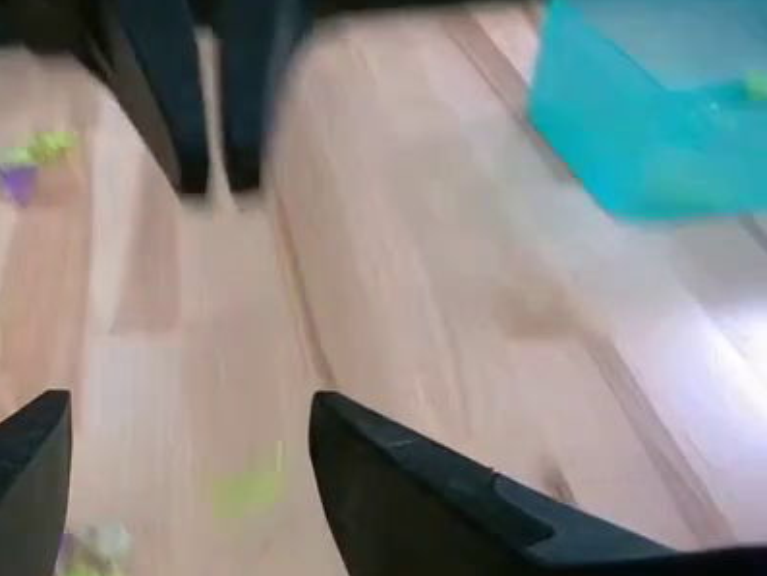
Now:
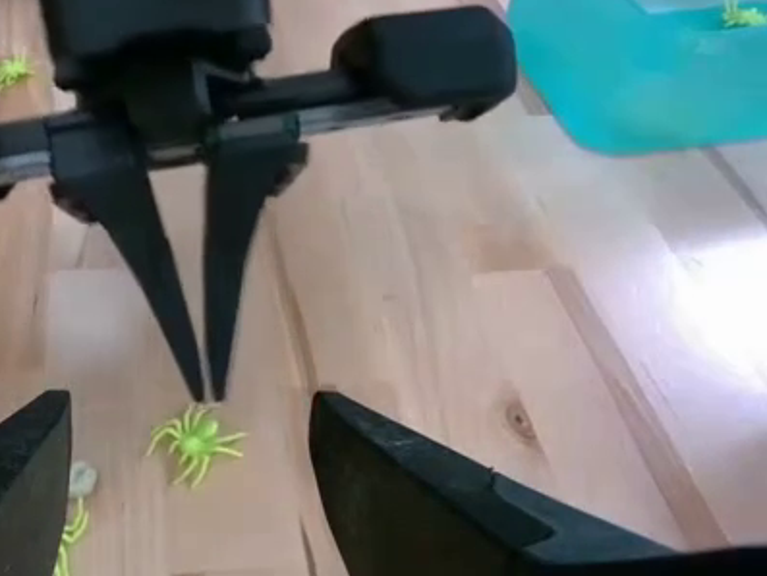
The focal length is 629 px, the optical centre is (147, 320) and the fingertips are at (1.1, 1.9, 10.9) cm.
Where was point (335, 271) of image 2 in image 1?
[367, 339]
